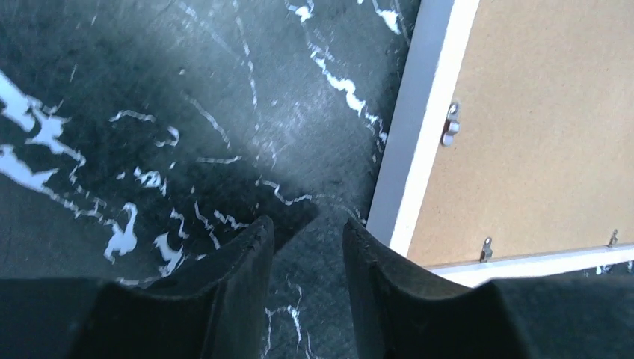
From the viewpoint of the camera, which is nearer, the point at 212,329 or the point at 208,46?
the point at 212,329

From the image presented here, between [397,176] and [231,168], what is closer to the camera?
[231,168]

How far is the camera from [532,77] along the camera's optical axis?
197mm

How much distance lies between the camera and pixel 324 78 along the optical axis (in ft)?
0.465

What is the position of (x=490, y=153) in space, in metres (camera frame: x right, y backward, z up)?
(0.111, -0.199, 0.018)

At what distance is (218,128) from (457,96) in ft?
0.412

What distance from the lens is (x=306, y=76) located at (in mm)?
137

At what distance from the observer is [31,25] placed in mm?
93

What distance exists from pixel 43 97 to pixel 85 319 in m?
0.099

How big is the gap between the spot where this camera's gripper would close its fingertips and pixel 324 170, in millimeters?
26

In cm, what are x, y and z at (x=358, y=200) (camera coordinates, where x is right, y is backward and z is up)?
(2.5, -17.2, -0.9)

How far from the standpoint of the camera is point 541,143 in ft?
0.725

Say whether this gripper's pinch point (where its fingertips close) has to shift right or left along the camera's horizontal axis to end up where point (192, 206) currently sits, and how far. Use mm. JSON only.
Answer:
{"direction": "left", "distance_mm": 46}

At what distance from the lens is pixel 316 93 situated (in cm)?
14.2

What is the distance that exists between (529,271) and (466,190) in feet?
0.366

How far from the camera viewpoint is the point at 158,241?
0.425 feet

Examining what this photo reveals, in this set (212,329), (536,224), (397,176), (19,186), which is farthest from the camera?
(536,224)

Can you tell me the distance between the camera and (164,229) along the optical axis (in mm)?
129

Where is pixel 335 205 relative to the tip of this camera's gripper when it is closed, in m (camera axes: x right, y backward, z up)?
(0.015, -0.017, 0.006)

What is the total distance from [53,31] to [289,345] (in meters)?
0.174

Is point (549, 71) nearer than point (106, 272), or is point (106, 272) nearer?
point (106, 272)

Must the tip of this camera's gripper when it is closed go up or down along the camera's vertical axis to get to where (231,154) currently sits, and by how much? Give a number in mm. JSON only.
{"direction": "up", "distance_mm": 29}

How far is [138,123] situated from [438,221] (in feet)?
0.549

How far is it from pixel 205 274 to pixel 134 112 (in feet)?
0.221

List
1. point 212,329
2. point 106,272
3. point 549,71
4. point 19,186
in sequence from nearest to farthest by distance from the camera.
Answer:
point 212,329
point 19,186
point 106,272
point 549,71

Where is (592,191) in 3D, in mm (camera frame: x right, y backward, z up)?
(247, -281, -8)

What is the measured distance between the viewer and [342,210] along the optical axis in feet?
0.555
